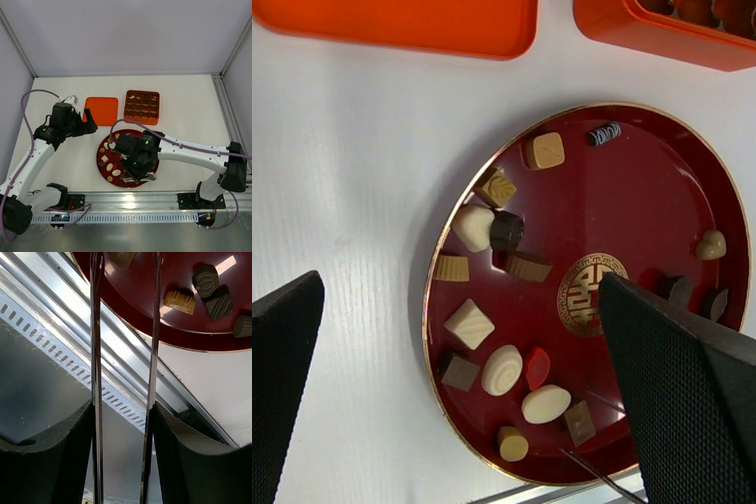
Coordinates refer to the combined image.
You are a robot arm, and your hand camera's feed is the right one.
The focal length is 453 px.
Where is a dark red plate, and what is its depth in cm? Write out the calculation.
Position in the image: (619, 205)
Edge pixels: (462, 438), (697, 136)
Span in the image = √((697 − 462)² + (438 − 136)²) = 383 px
Real span ≈ 29.2 cm
Distance from the camera = focal length × real span / span in the image = 453 × 29.2 / 383 = 34.5 cm
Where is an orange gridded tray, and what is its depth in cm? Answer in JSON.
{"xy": [699, 38], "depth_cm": 31.4}
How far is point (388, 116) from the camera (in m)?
0.292
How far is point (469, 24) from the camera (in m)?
0.302
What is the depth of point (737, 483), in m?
0.077
